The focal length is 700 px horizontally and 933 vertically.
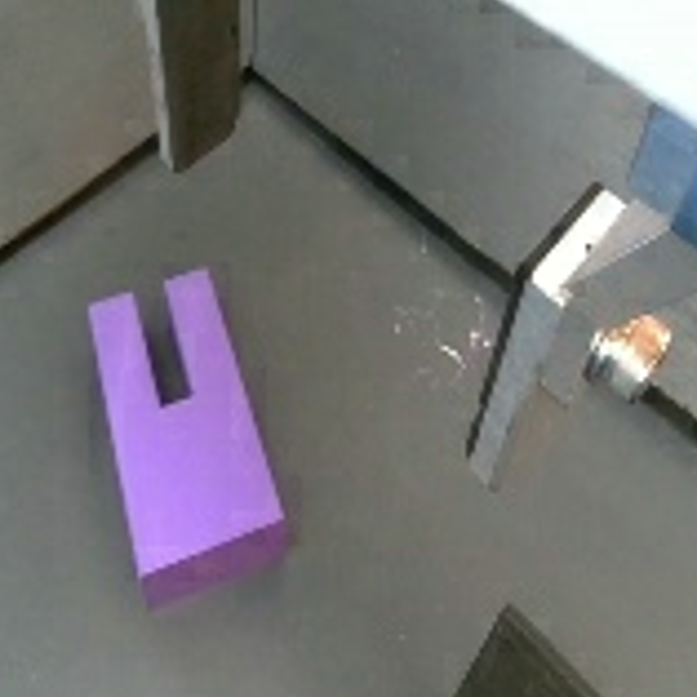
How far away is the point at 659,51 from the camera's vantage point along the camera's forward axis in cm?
7.1

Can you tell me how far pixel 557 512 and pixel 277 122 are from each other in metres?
0.214

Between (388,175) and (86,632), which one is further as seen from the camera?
(388,175)

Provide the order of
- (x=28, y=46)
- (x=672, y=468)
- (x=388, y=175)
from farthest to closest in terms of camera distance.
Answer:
(x=388, y=175)
(x=28, y=46)
(x=672, y=468)

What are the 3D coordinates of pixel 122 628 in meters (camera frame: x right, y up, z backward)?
(-0.079, -0.073, -0.233)

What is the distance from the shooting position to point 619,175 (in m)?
0.305

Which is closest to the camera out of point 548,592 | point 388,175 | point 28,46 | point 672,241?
point 672,241

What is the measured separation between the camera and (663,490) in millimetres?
280

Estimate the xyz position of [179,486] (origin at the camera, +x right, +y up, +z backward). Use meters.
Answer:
(-0.060, -0.037, -0.241)

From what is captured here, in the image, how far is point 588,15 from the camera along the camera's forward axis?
75 mm

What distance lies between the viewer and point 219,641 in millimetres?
234

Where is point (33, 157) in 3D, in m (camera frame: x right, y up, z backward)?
(-0.149, 0.068, -0.320)

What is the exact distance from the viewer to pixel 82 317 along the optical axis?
0.303 meters

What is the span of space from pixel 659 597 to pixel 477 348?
103 millimetres

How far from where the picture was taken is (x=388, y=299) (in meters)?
0.322

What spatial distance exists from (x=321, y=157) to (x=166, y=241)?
0.090m

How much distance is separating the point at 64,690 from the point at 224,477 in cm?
7.6

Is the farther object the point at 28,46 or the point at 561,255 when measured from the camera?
the point at 28,46

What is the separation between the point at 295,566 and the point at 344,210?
15.0cm

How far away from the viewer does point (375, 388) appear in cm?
29.5

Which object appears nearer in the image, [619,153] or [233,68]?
[233,68]

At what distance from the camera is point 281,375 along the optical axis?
29.5 centimetres

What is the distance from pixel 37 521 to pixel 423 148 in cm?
21.6
